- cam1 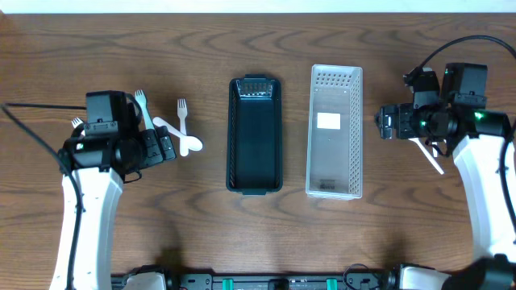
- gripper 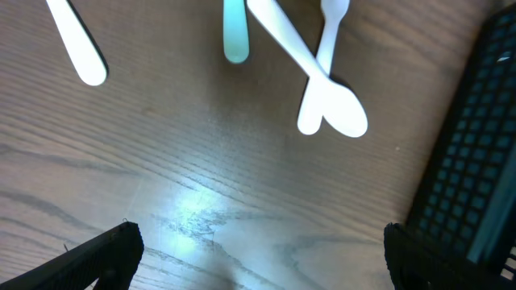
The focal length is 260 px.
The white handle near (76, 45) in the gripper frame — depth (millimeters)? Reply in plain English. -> Looks like 222mm.
